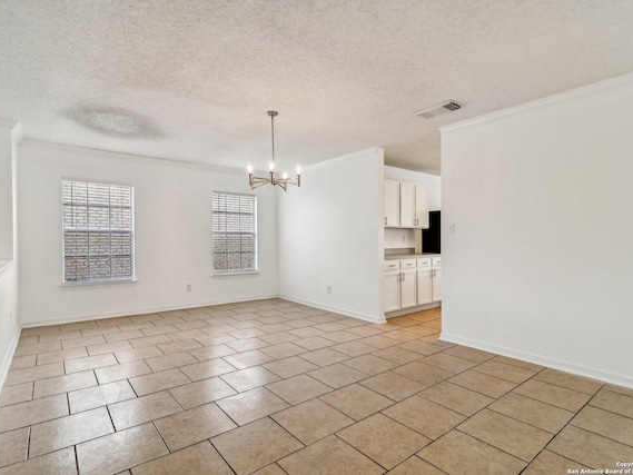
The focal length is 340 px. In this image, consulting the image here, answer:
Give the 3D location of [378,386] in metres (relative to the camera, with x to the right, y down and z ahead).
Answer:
(0.52, 1.24, 2.89)

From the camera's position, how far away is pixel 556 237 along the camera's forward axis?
3.27 meters

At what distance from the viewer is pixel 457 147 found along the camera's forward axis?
159 inches

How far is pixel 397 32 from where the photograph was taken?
225 cm

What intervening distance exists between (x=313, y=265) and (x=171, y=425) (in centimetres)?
415

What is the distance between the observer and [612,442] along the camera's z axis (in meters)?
2.13

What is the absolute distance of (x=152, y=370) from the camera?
318cm

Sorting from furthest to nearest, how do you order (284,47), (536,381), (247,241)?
(247,241) → (536,381) → (284,47)

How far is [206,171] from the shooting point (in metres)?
6.20

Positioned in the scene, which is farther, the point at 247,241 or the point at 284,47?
the point at 247,241

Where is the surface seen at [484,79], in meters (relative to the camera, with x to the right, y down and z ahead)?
(1.40, -1.32, 2.92)

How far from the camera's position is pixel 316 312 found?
5787 millimetres

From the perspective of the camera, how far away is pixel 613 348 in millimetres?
2965

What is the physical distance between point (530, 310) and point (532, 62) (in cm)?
224

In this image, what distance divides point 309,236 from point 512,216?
348 cm

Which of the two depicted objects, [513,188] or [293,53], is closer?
[293,53]

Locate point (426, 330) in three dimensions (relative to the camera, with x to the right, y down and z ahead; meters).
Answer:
(1.47, 1.25, 4.65)

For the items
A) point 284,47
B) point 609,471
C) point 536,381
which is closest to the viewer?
point 609,471

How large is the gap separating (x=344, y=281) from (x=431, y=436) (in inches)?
138

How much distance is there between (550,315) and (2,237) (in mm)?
5836

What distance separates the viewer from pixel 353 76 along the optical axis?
2826mm

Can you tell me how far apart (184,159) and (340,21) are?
4310mm

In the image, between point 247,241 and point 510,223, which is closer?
point 510,223
